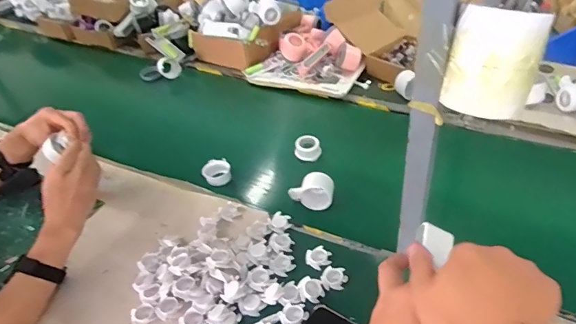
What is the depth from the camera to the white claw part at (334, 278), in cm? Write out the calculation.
Opposite edges: (319, 278), (348, 278)
Real size parallel to the image plane ≈ 4.4 cm
Size in the image = 348 − 319 = 29 px
Focal length ≈ 400 px
Distance = focal length × real size ÷ size in the image = 400 × 4.4 ÷ 29 = 60.7 cm
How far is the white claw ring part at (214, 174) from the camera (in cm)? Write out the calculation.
Opposite edges: (201, 172), (231, 172)
Real size parallel to the image plane ≈ 6.1 cm
Size in the image = 231 − 201 = 30 px
Distance = focal length × real size ÷ size in the image = 400 × 6.1 ÷ 30 = 81.3 cm
